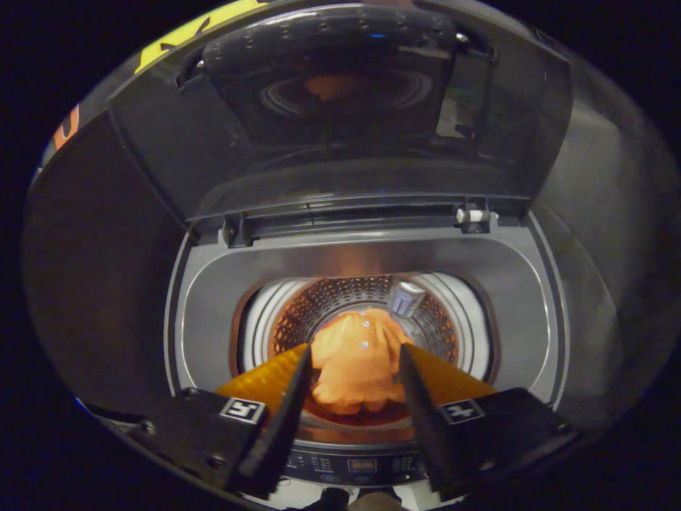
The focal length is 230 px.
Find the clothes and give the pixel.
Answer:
[355, 363]

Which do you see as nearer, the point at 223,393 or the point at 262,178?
the point at 223,393

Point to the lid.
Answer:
[340, 106]

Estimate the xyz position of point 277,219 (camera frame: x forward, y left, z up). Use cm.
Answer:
(23.9, 6.9, 4.4)

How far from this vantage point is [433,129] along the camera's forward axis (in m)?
0.15

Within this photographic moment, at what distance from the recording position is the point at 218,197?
0.22 meters

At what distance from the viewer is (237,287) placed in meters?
0.26

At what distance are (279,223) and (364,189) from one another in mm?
100

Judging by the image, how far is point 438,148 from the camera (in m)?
0.17

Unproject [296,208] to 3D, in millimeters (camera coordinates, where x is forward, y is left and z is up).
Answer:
(229, 46, 55)

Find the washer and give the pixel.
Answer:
[538,284]

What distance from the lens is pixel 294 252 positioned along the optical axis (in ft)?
0.75

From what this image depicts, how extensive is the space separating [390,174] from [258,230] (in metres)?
0.15

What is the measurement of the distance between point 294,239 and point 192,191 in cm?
14.3

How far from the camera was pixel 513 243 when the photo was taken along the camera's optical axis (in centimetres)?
20.2

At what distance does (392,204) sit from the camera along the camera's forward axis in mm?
220

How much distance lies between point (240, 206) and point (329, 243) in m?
0.11

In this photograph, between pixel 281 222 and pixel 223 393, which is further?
pixel 281 222

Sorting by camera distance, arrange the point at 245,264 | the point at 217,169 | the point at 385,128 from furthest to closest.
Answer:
the point at 245,264
the point at 217,169
the point at 385,128

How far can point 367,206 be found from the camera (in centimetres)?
22.1
